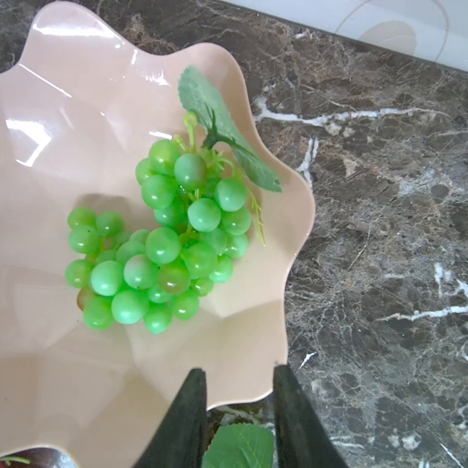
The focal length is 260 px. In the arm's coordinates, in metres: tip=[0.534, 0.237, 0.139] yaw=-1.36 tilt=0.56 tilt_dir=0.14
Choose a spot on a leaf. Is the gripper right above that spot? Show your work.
Leaf: pixel (200, 104)
Going straight down, the gripper lands at: (231, 323)
Offset right in the image ≈ -0.018 m
Offset up in the image ≈ 0.115 m
Image right, in the arm's axes = (cos(yaw), sin(yaw)) = (cos(-1.36), sin(-1.36)) = (0.209, -0.978)
Image up, in the arm's axes = (-sin(yaw), cos(yaw)) = (0.978, 0.209)
Move = offset right × image right + offset up × image up = -0.018 × (0.209, -0.978) + 0.115 × (0.978, 0.209) = (0.109, 0.042) m
Target = tip + move = (0.534, 0.237) + (0.109, 0.042) = (0.643, 0.279) m
Distance to move = √(0.109² + 0.042²) = 0.117 m
Lined up (within 0.02 m)? 0.117 ≥ 0.02, so no
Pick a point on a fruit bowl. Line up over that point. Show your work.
Fruit bowl: pixel (26, 143)
Going straight down, the gripper lands at: (231, 323)
Offset right in the image ≈ -0.144 m
Offset up in the image ≈ 0.116 m
Image right, in the arm's axes = (cos(yaw), sin(yaw)) = (cos(-1.36), sin(-1.36)) = (0.209, -0.978)
Image up, in the arm's axes = (-sin(yaw), cos(yaw)) = (0.978, 0.209)
Move = offset right × image right + offset up × image up = -0.144 × (0.209, -0.978) + 0.116 × (0.978, 0.209) = (0.083, 0.165) m
Target = tip + move = (0.534, 0.237) + (0.083, 0.165) = (0.617, 0.402) m
Distance to move = √(0.083² + 0.165²) = 0.185 m
Lined up already (within 0.02 m)? 0.185 ≥ 0.02, so no
